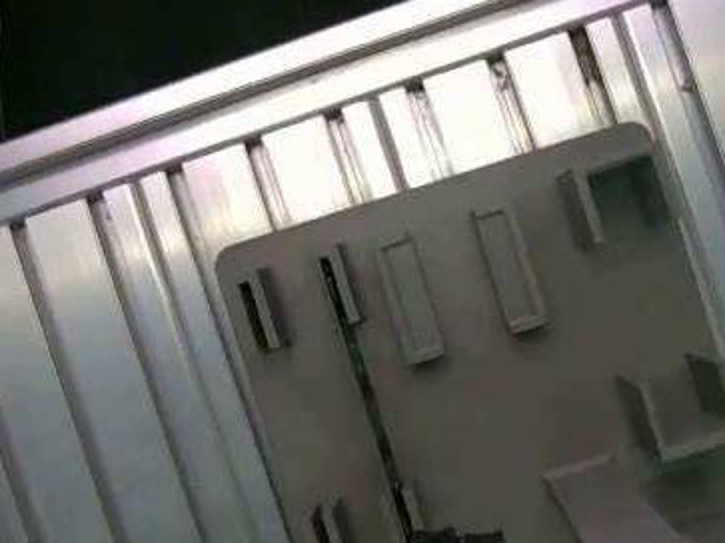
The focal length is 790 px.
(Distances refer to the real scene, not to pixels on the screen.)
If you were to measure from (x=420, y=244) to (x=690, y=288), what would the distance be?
0.12 metres

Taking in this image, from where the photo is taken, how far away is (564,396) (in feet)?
1.16

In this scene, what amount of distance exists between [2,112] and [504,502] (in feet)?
3.62

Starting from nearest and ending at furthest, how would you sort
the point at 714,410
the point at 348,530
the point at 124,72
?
the point at 714,410, the point at 348,530, the point at 124,72

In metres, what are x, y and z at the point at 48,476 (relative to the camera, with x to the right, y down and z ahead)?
(-0.148, 0.097, 0.384)

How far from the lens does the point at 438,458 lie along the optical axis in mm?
358

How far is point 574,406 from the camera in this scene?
352 millimetres

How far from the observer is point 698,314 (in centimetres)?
34.6

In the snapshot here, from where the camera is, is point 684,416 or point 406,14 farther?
point 406,14

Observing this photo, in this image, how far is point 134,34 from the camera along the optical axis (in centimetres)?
119.3

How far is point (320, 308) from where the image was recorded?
36.1cm

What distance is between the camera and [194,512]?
0.38 meters

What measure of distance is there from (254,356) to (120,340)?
66 mm

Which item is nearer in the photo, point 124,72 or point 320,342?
point 320,342

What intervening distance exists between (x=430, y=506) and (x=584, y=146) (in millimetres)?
177

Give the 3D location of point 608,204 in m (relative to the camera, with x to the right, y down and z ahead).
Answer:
(0.111, -0.030, 0.350)

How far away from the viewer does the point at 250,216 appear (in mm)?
373

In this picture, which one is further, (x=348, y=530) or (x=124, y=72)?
(x=124, y=72)

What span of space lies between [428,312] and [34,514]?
212 mm

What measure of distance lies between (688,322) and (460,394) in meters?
0.11

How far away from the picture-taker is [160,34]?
1188mm

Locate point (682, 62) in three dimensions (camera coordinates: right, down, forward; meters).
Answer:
(0.150, -0.098, 0.359)

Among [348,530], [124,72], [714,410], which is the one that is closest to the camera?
[714,410]
